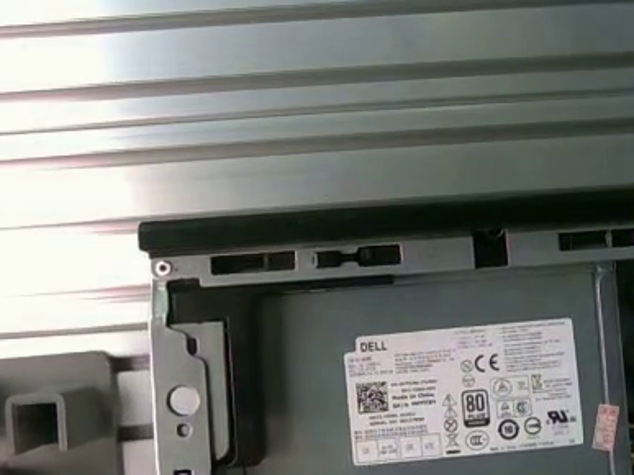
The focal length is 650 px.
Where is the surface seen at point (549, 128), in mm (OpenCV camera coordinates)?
(138, -65, 382)

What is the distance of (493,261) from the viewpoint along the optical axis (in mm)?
206

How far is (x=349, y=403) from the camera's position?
21.1cm

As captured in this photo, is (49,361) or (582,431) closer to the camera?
(582,431)

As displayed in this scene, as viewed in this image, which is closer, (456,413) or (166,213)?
(456,413)

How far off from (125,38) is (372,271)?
26.6cm

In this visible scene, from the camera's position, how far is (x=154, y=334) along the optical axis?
203mm

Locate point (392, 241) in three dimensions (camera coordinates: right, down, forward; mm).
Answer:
(24, 2, 208)

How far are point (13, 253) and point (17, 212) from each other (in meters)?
0.024

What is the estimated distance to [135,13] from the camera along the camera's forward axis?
0.403 metres

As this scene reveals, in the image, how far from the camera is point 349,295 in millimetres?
215

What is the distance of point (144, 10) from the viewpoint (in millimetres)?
403

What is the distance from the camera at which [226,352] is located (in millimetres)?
204

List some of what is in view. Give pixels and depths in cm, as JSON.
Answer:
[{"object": "smooth white paper sticker", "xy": [484, 393], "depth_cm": 21.0}]

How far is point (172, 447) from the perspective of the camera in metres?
0.198

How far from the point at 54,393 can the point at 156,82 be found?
18.6 cm

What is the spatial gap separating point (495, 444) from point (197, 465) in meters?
0.097
